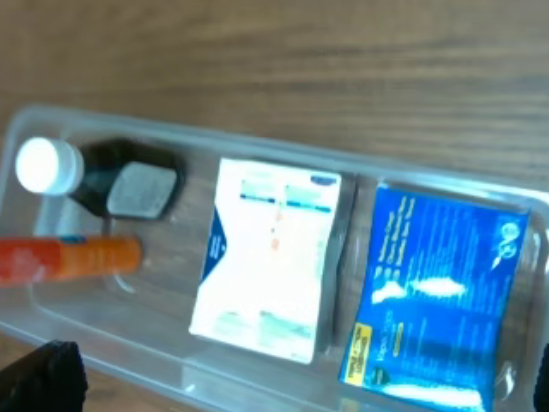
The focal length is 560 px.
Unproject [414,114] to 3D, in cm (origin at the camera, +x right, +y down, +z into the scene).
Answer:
(8.7, -5.7, 34.0)

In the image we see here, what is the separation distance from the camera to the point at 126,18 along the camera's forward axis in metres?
0.432

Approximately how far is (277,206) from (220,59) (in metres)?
0.132

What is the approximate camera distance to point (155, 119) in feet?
1.363

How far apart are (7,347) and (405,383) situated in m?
0.326

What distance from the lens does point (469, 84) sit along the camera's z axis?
32.8 cm

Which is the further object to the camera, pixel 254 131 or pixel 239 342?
pixel 254 131

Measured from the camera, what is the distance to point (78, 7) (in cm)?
45.1

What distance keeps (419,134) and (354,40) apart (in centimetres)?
7.7

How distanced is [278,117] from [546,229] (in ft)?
0.593

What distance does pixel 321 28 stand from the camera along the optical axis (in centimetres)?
36.8

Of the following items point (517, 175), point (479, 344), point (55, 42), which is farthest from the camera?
point (55, 42)

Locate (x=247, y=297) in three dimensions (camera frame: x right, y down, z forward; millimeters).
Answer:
(-15, 53, 331)

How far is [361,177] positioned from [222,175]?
0.088 meters

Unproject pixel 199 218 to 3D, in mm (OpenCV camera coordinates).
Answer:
(-52, 9, 396)

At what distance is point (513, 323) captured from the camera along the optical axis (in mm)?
313

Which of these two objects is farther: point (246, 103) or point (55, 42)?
point (55, 42)

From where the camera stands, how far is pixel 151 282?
1.341 ft

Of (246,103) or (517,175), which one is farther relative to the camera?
(246,103)

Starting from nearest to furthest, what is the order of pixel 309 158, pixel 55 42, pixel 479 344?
1. pixel 479 344
2. pixel 309 158
3. pixel 55 42

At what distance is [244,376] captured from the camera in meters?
0.376

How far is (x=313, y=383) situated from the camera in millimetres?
357

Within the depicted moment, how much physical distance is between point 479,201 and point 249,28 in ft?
0.646
